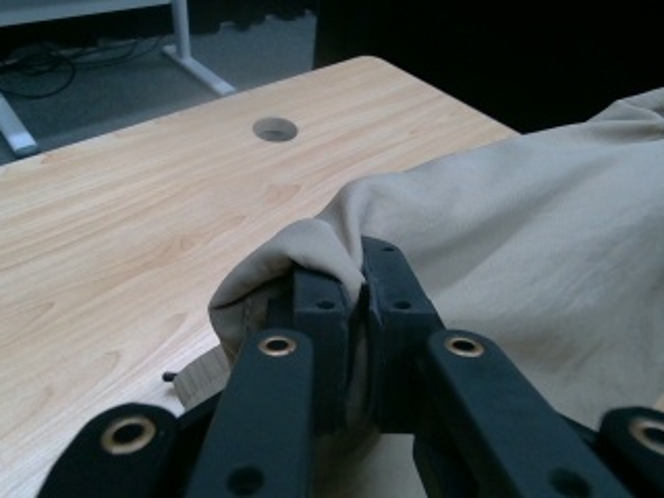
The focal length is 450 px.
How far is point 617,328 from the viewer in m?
0.18

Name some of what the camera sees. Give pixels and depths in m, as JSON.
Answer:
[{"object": "cloth", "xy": [563, 258], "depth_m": 0.157}]

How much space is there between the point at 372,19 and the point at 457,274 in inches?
50.28

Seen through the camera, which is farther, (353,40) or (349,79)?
(353,40)

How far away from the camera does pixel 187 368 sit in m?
0.27

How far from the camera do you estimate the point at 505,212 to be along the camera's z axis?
0.16 metres

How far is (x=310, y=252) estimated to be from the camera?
9.7 cm

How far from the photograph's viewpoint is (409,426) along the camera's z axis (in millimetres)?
84

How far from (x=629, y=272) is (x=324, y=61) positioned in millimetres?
1463

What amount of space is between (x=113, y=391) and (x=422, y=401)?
0.25m

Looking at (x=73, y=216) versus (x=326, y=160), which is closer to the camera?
(x=73, y=216)

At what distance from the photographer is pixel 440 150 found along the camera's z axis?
50.7cm

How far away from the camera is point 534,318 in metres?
0.14

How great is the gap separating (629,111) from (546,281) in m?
0.13

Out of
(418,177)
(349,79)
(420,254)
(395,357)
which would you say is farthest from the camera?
(349,79)

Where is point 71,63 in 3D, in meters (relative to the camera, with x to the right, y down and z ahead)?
(-1.082, -0.773, 1.774)

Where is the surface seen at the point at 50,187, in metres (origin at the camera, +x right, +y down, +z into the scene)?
(-0.245, -0.053, 0.371)

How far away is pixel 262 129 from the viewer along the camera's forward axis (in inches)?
18.95
